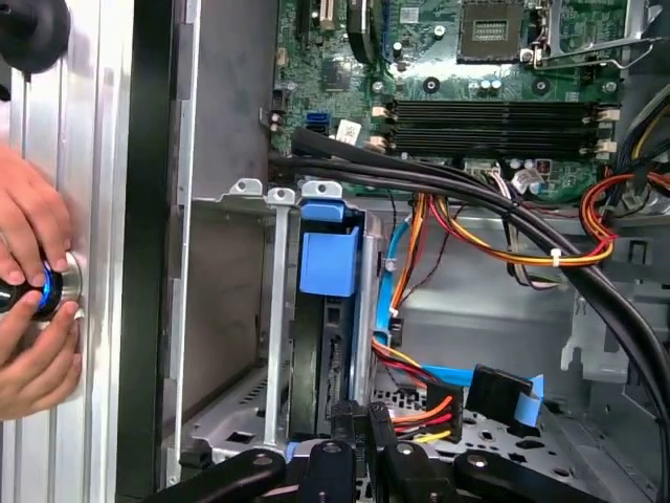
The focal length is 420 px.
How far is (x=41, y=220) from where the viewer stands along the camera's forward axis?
0.349m

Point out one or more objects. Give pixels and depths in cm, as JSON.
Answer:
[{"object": "disk", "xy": [327, 315], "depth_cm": 18.2}, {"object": "motherboard", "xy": [471, 63], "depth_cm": 29.4}]

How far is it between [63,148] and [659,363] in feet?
1.538

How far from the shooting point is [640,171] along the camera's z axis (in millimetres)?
240

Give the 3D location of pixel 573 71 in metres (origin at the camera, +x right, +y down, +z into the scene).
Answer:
(0.163, -0.126, 0.281)

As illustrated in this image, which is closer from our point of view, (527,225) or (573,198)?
(527,225)

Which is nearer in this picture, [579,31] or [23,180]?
[579,31]

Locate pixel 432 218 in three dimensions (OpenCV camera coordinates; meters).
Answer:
(0.075, -0.029, 0.319)

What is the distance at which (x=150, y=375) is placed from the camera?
17.6 cm

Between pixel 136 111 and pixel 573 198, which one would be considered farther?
pixel 573 198

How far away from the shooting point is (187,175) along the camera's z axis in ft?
0.579

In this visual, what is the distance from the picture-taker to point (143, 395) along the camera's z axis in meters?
0.176

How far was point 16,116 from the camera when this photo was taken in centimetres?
39.1

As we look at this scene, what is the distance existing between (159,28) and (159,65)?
0.015 m

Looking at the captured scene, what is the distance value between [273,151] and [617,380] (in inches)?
10.97

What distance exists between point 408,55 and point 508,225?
14.9 centimetres

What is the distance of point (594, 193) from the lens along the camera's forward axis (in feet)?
0.840

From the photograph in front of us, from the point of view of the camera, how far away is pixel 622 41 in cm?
25.5
